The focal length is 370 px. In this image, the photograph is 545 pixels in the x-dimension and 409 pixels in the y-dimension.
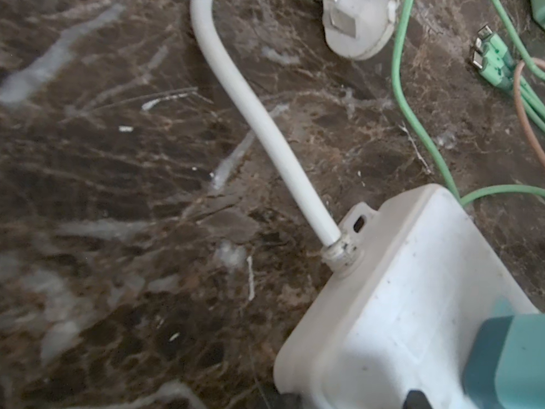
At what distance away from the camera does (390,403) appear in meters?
0.09

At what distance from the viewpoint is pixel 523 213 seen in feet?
0.59

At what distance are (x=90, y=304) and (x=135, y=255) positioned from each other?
14 millimetres

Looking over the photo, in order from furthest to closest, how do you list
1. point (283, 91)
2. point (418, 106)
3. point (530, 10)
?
point (530, 10) → point (418, 106) → point (283, 91)

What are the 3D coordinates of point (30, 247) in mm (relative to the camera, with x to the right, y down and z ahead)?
(-55, 9, 102)

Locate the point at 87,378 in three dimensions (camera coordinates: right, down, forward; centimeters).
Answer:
(-4.2, 3.8, 9.9)

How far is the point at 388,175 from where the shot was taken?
149mm

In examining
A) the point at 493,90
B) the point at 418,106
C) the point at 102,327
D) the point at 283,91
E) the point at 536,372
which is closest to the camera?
the point at 536,372

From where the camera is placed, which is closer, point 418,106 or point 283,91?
point 283,91

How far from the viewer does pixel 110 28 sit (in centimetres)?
12.0

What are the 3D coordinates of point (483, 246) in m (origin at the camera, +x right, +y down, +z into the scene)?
(0.074, 0.014, 0.118)

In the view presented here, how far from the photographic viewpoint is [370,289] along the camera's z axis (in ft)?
0.33

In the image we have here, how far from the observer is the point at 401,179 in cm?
15.2

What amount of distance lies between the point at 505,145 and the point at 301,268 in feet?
0.48

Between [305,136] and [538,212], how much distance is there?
150 millimetres

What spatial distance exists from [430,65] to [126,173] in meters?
0.15

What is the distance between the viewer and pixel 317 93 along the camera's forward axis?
0.473 feet

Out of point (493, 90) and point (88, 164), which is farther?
point (493, 90)

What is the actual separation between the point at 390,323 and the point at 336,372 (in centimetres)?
2.0

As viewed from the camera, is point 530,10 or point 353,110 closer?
point 353,110

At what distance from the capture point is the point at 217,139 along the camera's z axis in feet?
0.41

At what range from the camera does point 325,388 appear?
0.09m

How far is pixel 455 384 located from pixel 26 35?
14.7cm
